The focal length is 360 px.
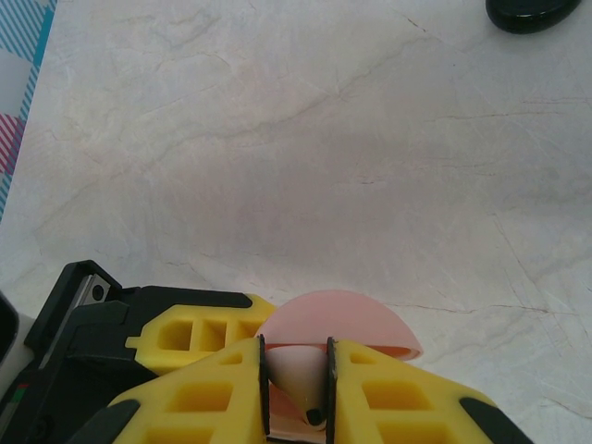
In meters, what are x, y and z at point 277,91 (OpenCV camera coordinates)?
(-0.011, -0.109, 0.300)

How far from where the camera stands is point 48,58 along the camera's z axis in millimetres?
500

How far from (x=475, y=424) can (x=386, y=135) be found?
21.8 cm

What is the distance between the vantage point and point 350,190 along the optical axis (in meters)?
0.258

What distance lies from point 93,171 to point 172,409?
415mm

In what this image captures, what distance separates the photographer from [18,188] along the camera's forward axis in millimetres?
494

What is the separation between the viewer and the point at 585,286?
0.187 m

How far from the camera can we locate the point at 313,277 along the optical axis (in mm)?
263

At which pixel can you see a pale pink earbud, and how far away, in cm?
(294,372), 9.0 cm

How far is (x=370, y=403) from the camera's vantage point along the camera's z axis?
0.070 metres

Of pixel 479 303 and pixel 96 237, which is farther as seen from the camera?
pixel 96 237

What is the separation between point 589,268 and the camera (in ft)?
0.612

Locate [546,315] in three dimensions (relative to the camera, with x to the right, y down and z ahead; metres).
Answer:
(0.137, 0.050, 0.193)

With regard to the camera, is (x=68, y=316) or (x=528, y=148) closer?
(x=68, y=316)

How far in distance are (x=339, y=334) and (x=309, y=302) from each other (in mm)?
12

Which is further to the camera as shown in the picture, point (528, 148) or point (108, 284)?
point (528, 148)

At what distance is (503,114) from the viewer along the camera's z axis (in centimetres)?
21.6
